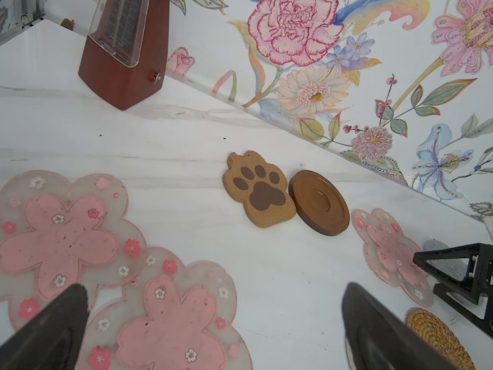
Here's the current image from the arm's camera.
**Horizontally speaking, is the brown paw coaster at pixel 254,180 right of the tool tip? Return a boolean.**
true

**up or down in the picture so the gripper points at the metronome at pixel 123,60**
up

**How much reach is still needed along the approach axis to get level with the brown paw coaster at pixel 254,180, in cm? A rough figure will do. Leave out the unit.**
28

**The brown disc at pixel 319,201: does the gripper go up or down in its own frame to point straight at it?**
down

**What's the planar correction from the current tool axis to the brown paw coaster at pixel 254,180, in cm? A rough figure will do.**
right 6 / down 13

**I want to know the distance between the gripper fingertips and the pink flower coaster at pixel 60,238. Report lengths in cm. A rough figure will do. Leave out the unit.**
22

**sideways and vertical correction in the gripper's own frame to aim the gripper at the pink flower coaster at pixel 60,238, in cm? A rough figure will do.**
left 15 / down 10

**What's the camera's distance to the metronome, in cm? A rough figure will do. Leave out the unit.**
36

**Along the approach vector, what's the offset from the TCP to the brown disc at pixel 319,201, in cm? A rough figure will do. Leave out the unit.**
29

